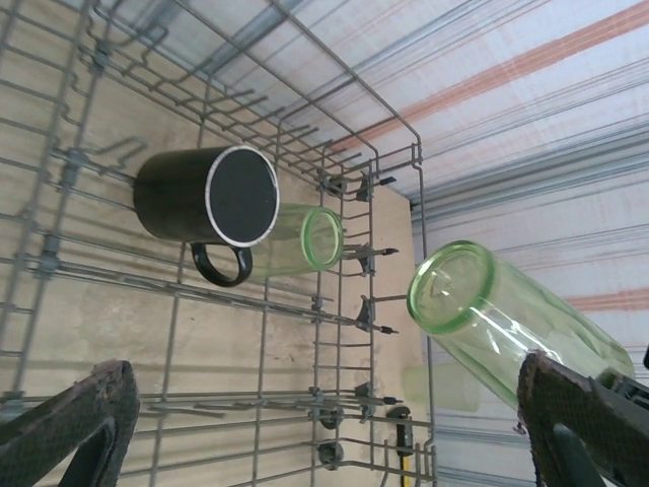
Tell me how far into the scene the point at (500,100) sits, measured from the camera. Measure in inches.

23.0

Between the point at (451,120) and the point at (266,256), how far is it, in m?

0.409

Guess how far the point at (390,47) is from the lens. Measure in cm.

48.4

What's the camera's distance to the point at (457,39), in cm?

47.3

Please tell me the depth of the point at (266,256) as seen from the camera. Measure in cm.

39.3

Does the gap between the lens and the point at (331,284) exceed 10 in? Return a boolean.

True

